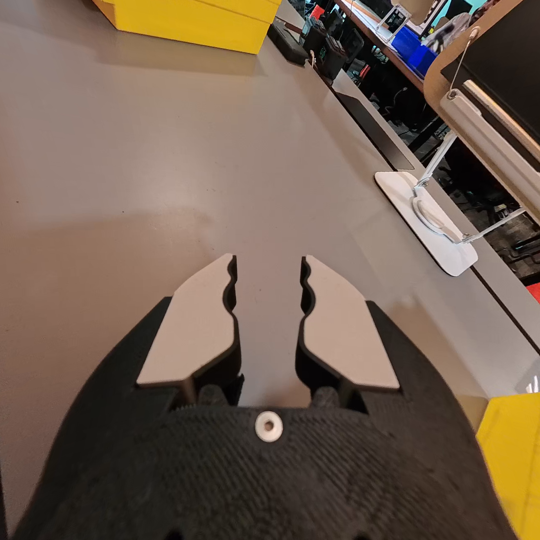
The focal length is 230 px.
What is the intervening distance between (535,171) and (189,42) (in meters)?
0.50

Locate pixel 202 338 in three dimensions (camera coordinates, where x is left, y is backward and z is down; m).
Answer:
(0.023, -0.075, 0.023)

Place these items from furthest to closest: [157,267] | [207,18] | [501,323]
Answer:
[501,323]
[207,18]
[157,267]

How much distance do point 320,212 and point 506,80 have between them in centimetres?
26.5

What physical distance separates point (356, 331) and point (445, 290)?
1.136 ft

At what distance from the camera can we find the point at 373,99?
220.1 centimetres

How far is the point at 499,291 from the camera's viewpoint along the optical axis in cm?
41.9

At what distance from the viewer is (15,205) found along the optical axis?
0.15 m

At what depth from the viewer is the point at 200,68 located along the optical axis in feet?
1.10

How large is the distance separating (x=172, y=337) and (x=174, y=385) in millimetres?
17

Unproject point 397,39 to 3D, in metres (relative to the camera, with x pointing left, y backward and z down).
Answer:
(-0.847, -1.502, -1.528)

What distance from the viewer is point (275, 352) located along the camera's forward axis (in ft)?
0.59

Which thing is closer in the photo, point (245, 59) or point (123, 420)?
point (123, 420)

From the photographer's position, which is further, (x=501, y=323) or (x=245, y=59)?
(x=245, y=59)

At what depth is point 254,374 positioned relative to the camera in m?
0.17

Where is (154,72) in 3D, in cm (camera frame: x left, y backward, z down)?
(14.5, -28.4, -24.8)

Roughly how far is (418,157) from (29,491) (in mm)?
3231

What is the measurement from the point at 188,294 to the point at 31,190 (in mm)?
163

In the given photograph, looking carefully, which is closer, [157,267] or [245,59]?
[157,267]

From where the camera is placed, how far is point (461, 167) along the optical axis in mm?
1782

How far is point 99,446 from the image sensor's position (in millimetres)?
50

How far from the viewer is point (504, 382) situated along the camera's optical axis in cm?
29.3

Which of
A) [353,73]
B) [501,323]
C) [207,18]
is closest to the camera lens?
[207,18]
